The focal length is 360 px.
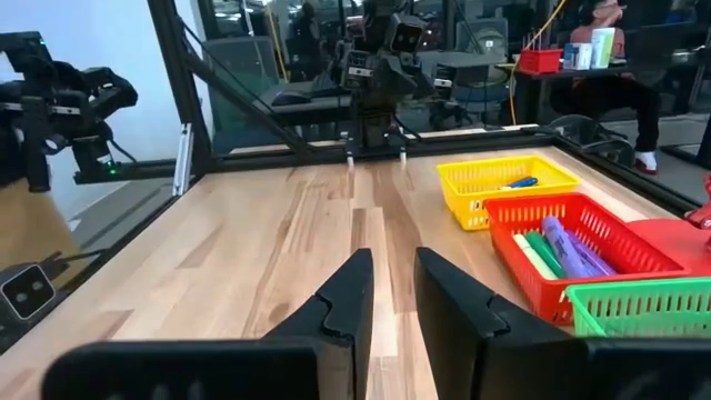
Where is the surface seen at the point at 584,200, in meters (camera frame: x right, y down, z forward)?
(0.241, 0.002, 0.387)

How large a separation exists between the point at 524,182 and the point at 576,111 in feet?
8.620

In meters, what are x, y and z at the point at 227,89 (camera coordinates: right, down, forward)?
(-0.262, -0.211, 0.687)

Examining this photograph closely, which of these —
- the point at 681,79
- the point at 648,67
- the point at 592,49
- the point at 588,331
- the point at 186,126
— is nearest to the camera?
the point at 588,331

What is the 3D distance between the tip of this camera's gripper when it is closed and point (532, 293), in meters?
0.238

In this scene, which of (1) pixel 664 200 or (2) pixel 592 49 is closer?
(1) pixel 664 200

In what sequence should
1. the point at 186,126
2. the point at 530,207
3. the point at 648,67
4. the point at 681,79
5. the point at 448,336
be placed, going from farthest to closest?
the point at 681,79 → the point at 648,67 → the point at 186,126 → the point at 530,207 → the point at 448,336

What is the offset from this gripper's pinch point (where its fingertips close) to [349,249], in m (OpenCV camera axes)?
(-0.027, 0.043, 0.331)

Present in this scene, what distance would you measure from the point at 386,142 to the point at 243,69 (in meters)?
2.584

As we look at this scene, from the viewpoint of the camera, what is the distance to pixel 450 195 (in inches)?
18.80

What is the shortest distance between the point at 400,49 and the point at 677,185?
278.9 centimetres

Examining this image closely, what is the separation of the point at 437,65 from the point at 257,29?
2.963 metres

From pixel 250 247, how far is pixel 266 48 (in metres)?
2.859

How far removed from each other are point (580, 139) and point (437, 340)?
2363 mm

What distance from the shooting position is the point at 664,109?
2975 mm

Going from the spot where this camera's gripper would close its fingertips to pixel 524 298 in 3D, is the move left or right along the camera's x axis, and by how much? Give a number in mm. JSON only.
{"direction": "right", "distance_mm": 137}

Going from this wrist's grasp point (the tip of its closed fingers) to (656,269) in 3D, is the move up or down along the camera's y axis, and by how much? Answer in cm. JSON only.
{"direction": "down", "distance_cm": 4.0}

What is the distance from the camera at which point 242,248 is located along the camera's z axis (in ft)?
1.520

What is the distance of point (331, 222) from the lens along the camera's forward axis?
50.8 centimetres

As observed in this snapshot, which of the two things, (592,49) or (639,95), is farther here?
(639,95)

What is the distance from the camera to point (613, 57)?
7.645 feet

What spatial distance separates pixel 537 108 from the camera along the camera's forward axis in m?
2.748

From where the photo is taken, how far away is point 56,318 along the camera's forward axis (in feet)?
1.196

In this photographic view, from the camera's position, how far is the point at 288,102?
1.082m

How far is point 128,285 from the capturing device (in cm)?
40.7

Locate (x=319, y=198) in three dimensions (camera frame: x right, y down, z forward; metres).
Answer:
(-0.072, -0.001, 0.589)

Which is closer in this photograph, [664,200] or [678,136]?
[664,200]
